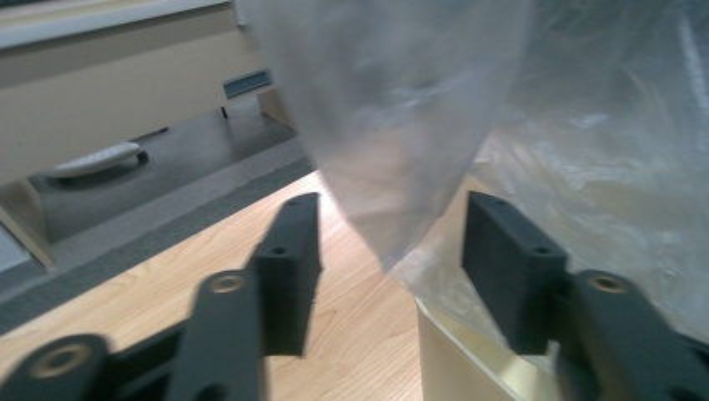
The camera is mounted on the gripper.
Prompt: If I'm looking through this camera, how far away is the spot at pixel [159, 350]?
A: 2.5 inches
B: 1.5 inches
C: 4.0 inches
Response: A

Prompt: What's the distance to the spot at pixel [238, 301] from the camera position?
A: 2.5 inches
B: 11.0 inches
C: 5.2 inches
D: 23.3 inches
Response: A

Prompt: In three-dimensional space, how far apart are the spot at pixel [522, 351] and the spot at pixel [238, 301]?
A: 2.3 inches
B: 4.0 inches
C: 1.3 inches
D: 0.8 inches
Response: A

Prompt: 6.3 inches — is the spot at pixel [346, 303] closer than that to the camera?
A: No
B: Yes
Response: A

